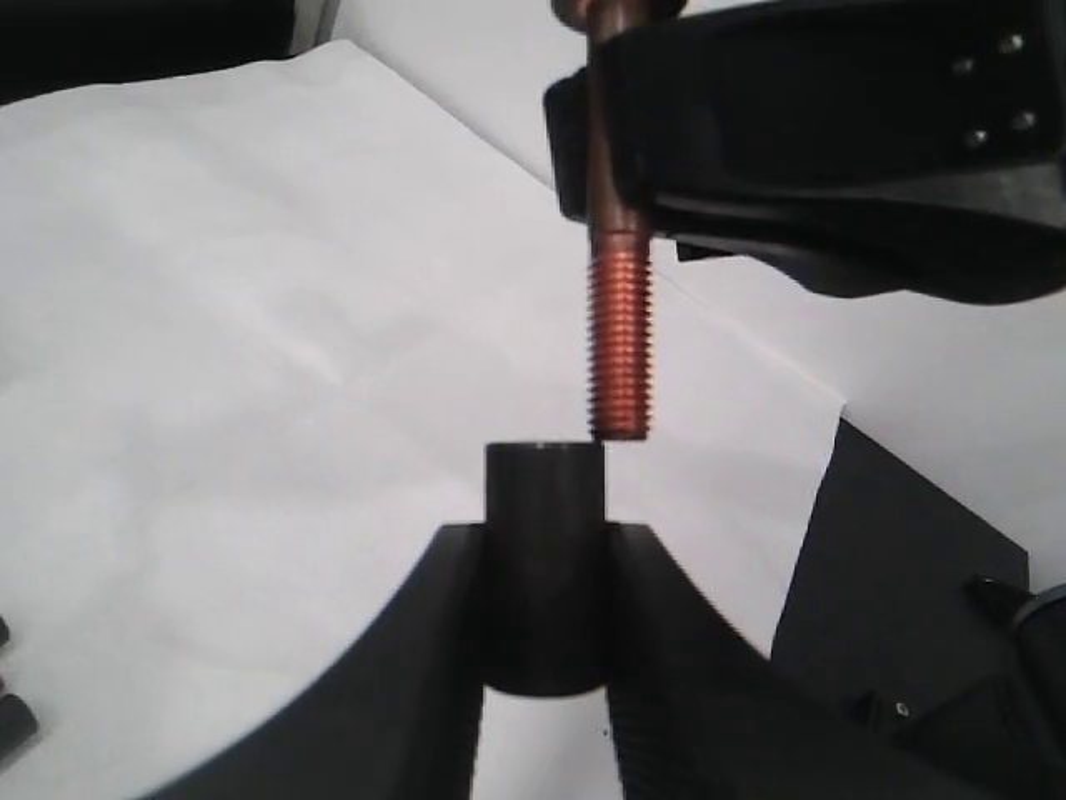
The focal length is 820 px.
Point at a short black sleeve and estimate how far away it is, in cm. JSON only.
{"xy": [542, 575], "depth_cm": 10.8}
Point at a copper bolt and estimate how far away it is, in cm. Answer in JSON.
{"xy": [620, 334], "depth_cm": 10.1}
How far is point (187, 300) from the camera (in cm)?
46.5
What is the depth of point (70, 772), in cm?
29.1
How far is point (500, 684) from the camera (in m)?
0.108
